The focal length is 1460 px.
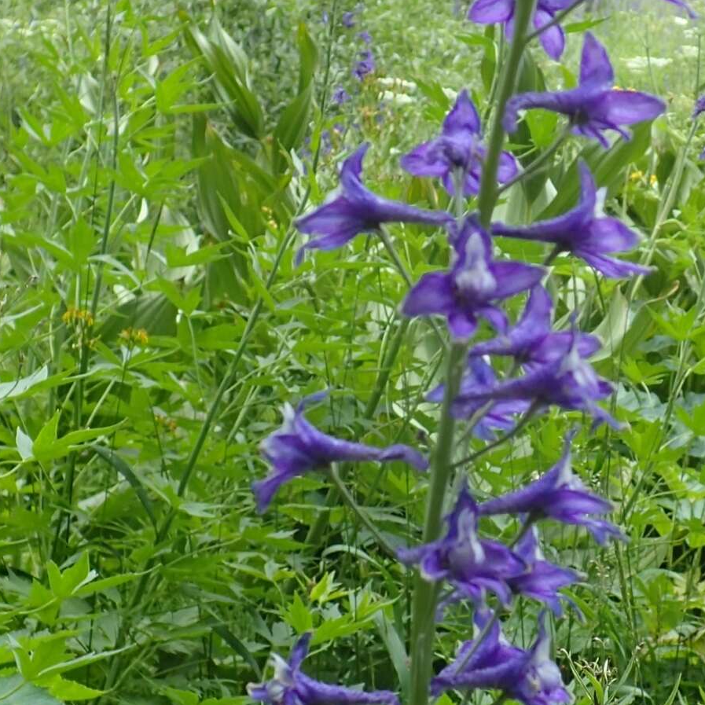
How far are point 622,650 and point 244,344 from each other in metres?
0.62

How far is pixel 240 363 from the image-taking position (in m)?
2.05

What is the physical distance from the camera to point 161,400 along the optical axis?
2377mm

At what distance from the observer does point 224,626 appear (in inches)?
71.6

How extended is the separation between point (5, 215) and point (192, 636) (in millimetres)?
644

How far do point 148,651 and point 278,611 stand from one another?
0.55 feet

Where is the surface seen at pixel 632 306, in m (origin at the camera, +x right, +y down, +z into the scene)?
(0.57, -0.09, 2.94)

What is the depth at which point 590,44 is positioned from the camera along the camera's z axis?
36.5 inches

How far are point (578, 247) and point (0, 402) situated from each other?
805 mm

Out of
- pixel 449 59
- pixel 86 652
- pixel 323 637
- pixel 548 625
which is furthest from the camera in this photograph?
pixel 449 59

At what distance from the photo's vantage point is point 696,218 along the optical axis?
3.21 meters

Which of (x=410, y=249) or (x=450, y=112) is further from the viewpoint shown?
(x=410, y=249)

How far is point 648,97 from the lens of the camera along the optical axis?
0.95 meters

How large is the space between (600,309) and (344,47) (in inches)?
61.6

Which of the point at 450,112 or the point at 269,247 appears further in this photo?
the point at 269,247

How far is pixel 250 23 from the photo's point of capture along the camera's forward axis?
6.28 metres

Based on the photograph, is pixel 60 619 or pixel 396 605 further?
pixel 396 605

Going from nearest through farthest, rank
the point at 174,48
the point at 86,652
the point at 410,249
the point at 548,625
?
1. the point at 548,625
2. the point at 86,652
3. the point at 410,249
4. the point at 174,48

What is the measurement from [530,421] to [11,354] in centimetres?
170

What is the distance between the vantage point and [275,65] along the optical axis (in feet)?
19.6

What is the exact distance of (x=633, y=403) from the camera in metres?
2.45

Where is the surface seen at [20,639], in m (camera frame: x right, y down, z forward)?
(-0.29, 0.25, 1.34)

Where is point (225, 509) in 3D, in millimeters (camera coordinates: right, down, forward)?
(-156, 194, 1847)
